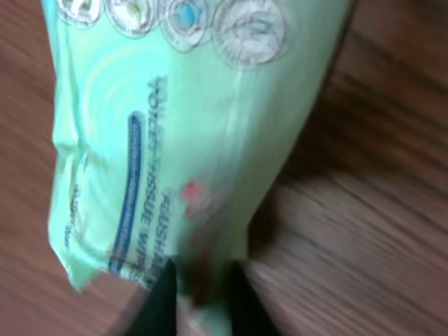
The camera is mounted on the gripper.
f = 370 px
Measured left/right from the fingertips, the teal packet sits 4 mm to the left.
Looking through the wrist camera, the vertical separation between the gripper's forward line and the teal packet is 61 mm up.
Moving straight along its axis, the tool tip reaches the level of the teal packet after 10 mm.
